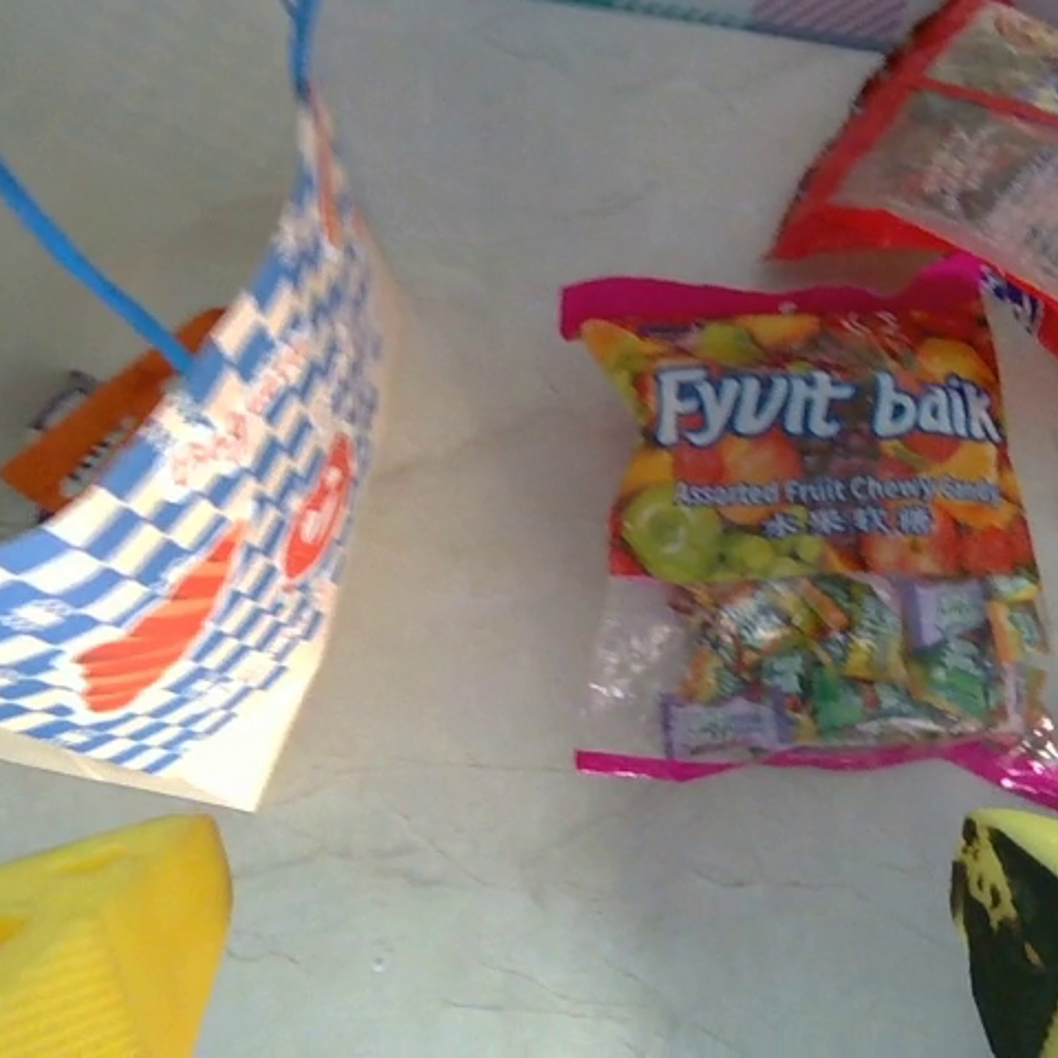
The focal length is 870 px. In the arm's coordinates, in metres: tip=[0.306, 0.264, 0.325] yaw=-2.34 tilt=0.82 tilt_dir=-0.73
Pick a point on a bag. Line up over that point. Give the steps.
Bag: pixel (210, 552)
Where the gripper would land: (611, 855)
Error right in the image: about -0.096 m
Error up in the image: about 0.070 m
Image right, in the arm's axes = (cos(yaw), sin(yaw)) = (cos(-2.34), sin(-2.34)) = (-0.696, -0.718)
Image up, in the arm's axes = (-sin(yaw), cos(yaw)) = (0.718, -0.696)
Move = error right * image right + error up * image up = -0.096 * (-0.696, -0.718) + 0.070 * (0.718, -0.696) = (0.117, 0.020) m
Goal = tip + move = (0.306, 0.264) + (0.117, 0.020) = (0.423, 0.284) m
Distance to move = sqrt(0.117^2 + 0.020^2) = 0.119 m
Lined up before the move (within 0.02 m)? 0.119 >= 0.02, so no
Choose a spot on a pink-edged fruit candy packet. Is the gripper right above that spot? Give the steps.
Pink-edged fruit candy packet: pixel (827, 552)
Where the gripper would land: (611, 855)
Error right in the image: about 0.090 m
Error up in the image: about 0.115 m
Image right, in the arm's axes = (cos(yaw), sin(yaw)) = (cos(-2.34), sin(-2.34)) = (-0.696, -0.718)
Image up, in the arm's axes = (-sin(yaw), cos(yaw)) = (0.718, -0.696)
Move = error right * image right + error up * image up = 0.090 * (-0.696, -0.718) + 0.115 * (0.718, -0.696) = (0.020, -0.145) m
Goal = tip + move = (0.306, 0.264) + (0.020, -0.145) = (0.326, 0.119) m
Distance to move = sqrt(0.020^2 + (-0.145)^2) = 0.146 m
Lined up (within 0.02 m)? 0.146 >= 0.02, so no
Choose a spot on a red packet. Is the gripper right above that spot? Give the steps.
Red packet: pixel (1048, 177)
Where the gripper would land: (611, 855)
Error right in the image: about 0.208 m
Error up in the image: about 0.292 m
Image right, in the arm's axes = (cos(yaw), sin(yaw)) = (cos(-2.34), sin(-2.34)) = (-0.696, -0.718)
Image up, in the arm's axes = (-sin(yaw), cos(yaw)) = (0.718, -0.696)
Move = error right * image right + error up * image up = 0.208 * (-0.696, -0.718) + 0.292 * (0.718, -0.696) = (0.065, -0.353) m
Goal = tip + move = (0.306, 0.264) + (0.065, -0.353) = (0.371, -0.089) m
Distance to move = sqrt(0.065^2 + (-0.353)^2) = 0.359 m
Lined up (within 0.02 m)? 0.359 >= 0.02, so no
